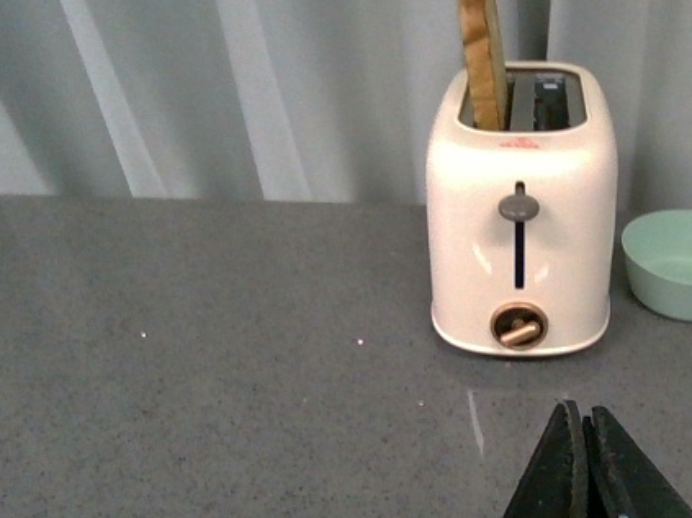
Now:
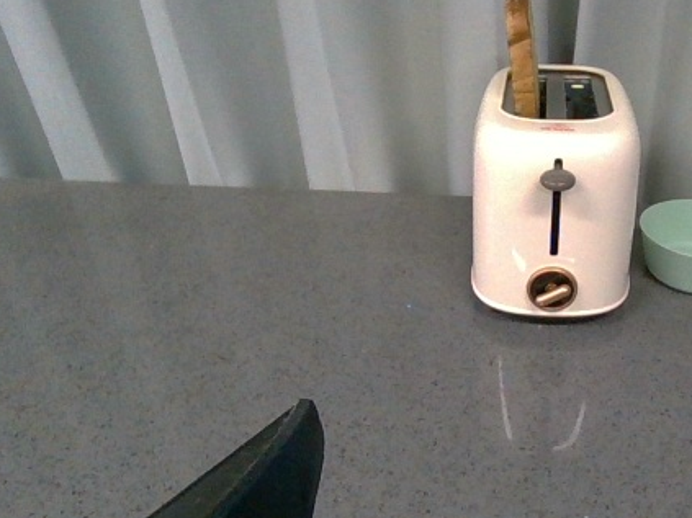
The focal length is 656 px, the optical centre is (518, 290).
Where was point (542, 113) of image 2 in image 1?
[506, 122]
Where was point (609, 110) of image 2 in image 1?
[582, 118]
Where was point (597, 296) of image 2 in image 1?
[571, 332]
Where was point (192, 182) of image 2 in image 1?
[134, 193]
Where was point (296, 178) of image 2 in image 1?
[248, 187]
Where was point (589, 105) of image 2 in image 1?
[563, 109]
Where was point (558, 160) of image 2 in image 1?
[520, 184]
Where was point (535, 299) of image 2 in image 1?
[500, 338]
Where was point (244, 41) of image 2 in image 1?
[180, 38]
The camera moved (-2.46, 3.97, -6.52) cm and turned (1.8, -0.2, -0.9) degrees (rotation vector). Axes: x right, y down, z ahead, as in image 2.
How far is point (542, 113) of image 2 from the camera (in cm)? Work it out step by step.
Match in image 1: (506, 122)
Lens distortion: small
Corrected for the turn = (506, 122) rotated by (-1.8, 0.2, 0.9) degrees = (511, 144)
Parallax in x = 511 − 542 = -31 px
Pixels from centre = 511 − 518 = -7 px
Depth = (focal length × move right − pixels from centre × move ahead) ÷ parallax = (656 × (-2.46) − (-7) × (-6.52)) ÷ (-31) = (-1613.76 − 45.64) ÷ (-31) = -1659.4 ÷ (-31) = 53.5 cm
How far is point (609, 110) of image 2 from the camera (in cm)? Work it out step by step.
Match in image 1: (582, 118)
Lens distortion: small
Corrected for the turn = (582, 118) rotated by (-1.8, 0.2, 0.9) degrees = (586, 141)
Parallax in y = 141 − 110 = 31 px
Pixels from centre = 141 − 290 = -149 px
Depth = (focal length × move down − pixels from centre × move ahead) ÷ parallax = (656 × 3.97 − (-149) × (-6.52)) ÷ 31 = (2604.32 − 971.48) ÷ 31 = 1632.84 ÷ 31 = 52.7 cm
